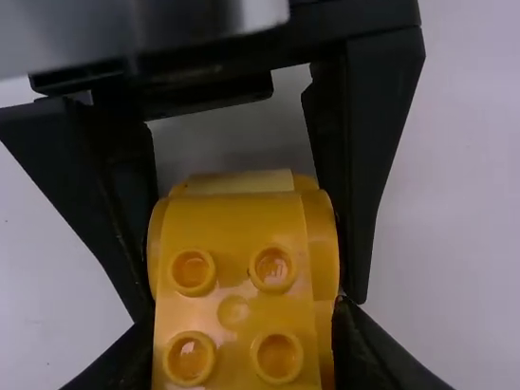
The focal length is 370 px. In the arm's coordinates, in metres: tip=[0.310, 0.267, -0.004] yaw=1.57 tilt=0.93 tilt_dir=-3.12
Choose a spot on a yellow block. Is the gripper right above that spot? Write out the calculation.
Yellow block: at (243, 264)
Where the gripper would land: (254, 319)
Offset right in the image ≈ -0.002 m
Offset up in the image ≈ 0.008 m
Image right, in the arm's axes = (cos(yaw), sin(yaw)) = (cos(1.57), sin(1.57)) = (0.001, 1.000)
Image up, in the arm's axes = (-sin(yaw), cos(yaw)) = (-1.000, 0.001)
Move = offset right × image right + offset up × image up = -0.002 × (0.001, 1.000) + 0.008 × (-1.000, 0.001) = (-0.008, -0.002) m
Target = tip + move = (0.310, 0.267) + (-0.008, -0.002) = (0.302, 0.265) m
Distance to move = √((-0.008)² + (-0.002)²) = 0.008 m
Lined up (within 0.02 m)? 0.008 < 0.02, so yes
